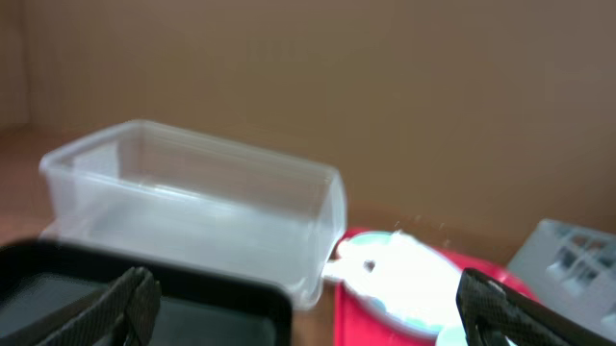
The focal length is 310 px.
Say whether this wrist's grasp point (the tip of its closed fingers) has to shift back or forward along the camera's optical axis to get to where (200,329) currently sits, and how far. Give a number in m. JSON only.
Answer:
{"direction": "forward", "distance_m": 0.197}

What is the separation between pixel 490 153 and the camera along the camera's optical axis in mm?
603

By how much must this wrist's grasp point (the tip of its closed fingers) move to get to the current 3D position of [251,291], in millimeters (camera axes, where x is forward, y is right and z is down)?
(215, -56, 84)

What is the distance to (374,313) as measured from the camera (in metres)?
0.357

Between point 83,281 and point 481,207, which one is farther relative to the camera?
point 481,207

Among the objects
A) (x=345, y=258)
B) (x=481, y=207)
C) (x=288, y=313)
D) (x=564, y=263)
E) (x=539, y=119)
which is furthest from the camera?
(x=481, y=207)

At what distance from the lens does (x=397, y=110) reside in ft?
1.889

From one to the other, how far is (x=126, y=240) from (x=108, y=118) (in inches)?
13.55

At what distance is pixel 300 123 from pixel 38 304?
441 millimetres

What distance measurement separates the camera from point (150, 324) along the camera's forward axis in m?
0.091

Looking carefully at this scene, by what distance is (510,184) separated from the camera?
2.059ft

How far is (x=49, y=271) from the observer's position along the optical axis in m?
0.302

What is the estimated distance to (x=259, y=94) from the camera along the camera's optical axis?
22.48 inches

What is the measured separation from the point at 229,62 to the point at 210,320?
0.423 meters

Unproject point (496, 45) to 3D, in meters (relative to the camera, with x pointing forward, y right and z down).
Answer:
(0.529, 0.320, -0.219)

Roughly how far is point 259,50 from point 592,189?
712 millimetres

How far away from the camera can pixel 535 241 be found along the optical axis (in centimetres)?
50.0

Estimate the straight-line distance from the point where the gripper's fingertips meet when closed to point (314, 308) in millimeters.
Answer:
285

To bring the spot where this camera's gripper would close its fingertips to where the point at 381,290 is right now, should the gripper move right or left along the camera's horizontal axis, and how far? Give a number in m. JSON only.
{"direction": "right", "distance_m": 0.087}

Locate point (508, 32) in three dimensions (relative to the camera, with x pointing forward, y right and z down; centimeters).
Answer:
(52.0, 33.6, -23.9)

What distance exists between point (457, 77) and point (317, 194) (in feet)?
1.083

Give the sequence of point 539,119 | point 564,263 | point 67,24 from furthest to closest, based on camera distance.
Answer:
point 539,119
point 67,24
point 564,263

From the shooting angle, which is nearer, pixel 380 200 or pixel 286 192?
pixel 286 192

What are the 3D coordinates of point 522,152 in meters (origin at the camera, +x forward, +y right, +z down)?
(0.601, 0.414, -0.042)

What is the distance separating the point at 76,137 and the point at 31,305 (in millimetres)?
415

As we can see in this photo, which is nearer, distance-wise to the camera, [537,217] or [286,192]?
[286,192]

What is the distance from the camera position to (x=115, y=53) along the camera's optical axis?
546 mm
